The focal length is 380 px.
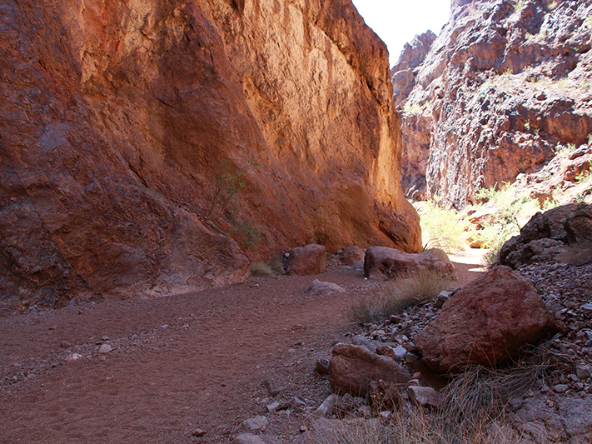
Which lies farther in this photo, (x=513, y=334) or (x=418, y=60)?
(x=418, y=60)

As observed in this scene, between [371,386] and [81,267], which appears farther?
[81,267]

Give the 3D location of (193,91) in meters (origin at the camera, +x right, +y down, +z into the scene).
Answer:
(-2.23, -2.86, 8.33)

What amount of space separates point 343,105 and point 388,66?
3.22 metres

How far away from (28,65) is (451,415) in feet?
22.6

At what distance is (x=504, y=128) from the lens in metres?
26.5

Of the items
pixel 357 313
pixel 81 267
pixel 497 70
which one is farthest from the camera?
pixel 497 70

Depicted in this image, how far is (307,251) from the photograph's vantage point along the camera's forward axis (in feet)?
28.4

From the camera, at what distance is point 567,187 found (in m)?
21.3

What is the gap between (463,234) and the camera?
22.7m

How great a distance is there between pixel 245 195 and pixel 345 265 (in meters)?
3.25

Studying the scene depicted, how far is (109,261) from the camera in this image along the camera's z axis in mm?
5812

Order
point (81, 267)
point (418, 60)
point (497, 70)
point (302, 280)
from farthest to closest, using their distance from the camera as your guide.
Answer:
point (418, 60)
point (497, 70)
point (302, 280)
point (81, 267)

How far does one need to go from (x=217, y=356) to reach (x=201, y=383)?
58 cm

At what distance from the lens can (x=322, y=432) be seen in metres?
2.18

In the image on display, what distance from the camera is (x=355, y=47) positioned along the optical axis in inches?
500

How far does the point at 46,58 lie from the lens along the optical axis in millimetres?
5879

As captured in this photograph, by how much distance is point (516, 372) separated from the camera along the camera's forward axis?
2.44 metres

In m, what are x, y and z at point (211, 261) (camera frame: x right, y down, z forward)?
(-1.54, 0.71, 6.92)

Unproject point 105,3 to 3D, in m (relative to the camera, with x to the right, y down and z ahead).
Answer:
(-3.55, -4.07, 7.15)

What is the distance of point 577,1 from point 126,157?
109ft

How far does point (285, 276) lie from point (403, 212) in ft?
24.9

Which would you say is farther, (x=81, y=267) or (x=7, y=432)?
(x=81, y=267)
